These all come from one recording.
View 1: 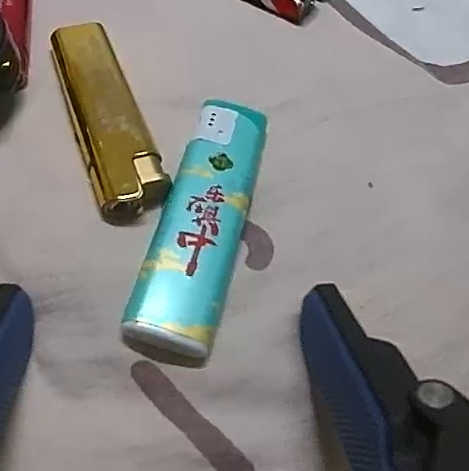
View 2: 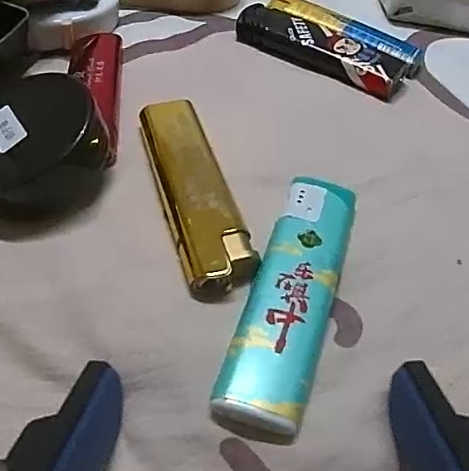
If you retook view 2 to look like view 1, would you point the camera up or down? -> down
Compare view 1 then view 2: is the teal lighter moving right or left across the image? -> right
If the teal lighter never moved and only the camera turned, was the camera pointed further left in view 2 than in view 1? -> yes
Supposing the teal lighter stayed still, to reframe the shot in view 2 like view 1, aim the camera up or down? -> down
